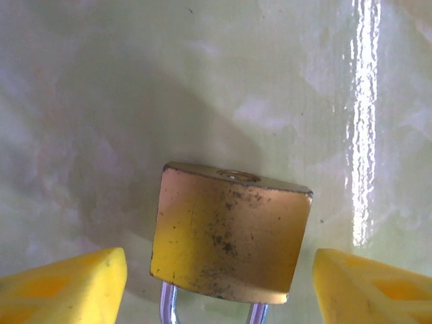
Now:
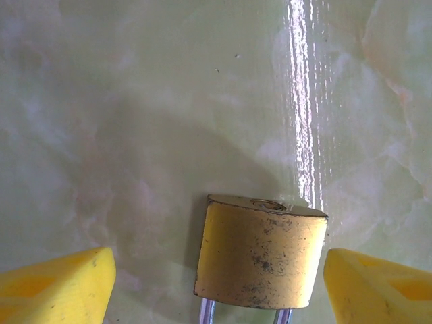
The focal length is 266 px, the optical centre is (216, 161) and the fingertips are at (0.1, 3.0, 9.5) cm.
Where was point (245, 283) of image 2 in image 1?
[204, 266]
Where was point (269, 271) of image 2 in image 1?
[233, 255]
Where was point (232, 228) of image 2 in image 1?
[189, 200]
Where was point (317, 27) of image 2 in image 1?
out of view
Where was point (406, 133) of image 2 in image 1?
out of view
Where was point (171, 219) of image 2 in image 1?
[135, 185]
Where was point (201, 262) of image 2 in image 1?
[156, 238]
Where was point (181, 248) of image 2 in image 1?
[146, 219]
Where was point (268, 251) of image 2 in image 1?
[232, 231]
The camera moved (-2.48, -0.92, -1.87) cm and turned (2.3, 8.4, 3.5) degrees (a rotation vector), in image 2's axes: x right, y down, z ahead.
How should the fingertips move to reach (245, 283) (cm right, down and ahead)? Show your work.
In image 1: (204, 266)
Lens distortion: small
Corrected for the turn = (204, 266) rotated by (-2.3, -8.4, -3.5) degrees = (171, 282)
Parallax in x = 171 − 245 = -74 px
Pixels from centre = 171 − 216 = -45 px
Depth = (focal length × move right − pixels from centre × move ahead) / parallax = (266 × (-2.48) − (-45) × (-1.87)) / (-74) = (-659.68 − 84.15) / (-74) = -743.83 / (-74) = 10.1 cm
Right of the camera = (x − centre x) × depth / focal length = (245 − 216) × 10.1 / 266 = 1.1 cm
Down from the camera = (y − centre y) × depth / focal length = (283 − 161) × 10.1 / 266 = 4.6 cm
From the fingertips = (right, down, depth) − fingertips = (1.1, 4.6, 10.1) − (0.1, 3.0, 9.5) = (1.0, 1.6, 0.6) cm
Would closing now pinch that exact spot? maybe
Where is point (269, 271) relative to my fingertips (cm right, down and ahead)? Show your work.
In image 1: (233, 255)
Lens distortion: small
Corrected for the turn = (233, 255) rotated by (-2.3, -8.4, -3.5) degrees = (200, 267)
Parallax in x = 200 − 269 = -69 px
Pixels from centre = 200 − 216 = -16 px
Depth = (focal length × move right − pixels from centre × move ahead) / parallax = (266 × (-2.48) − (-16) × (-1.87)) / (-69) = (-659.68 − 29.92) / (-69) = -689.6 / (-69) = 10.0 cm
Right of the camera = (x − centre x) × depth / focal length = (269 − 216) × 10.0 / 266 = 2.0 cm
Down from the camera = (y − centre y) × depth / focal length = (271 − 161) × 10.0 / 266 = 4.1 cm
From the fingertips = (right, down, depth) − fingertips = (2.0, 4.1, 10.0) − (0.1, 3.0, 9.5) = (1.9, 1.1, 0.5) cm
Would closing now pinch that exact spot? maybe
